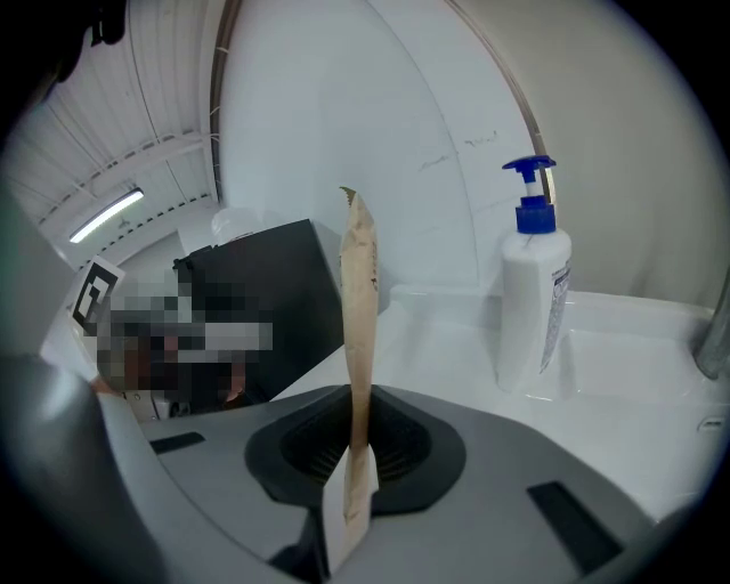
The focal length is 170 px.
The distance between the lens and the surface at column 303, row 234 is 47.7 centimetres.
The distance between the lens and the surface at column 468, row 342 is 20.7 centimetres.
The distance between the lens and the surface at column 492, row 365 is 16.2 centimetres.
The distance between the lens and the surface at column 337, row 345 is 57.8 centimetres.
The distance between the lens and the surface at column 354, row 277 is 10.0 centimetres.
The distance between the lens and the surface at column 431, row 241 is 26.2 centimetres.
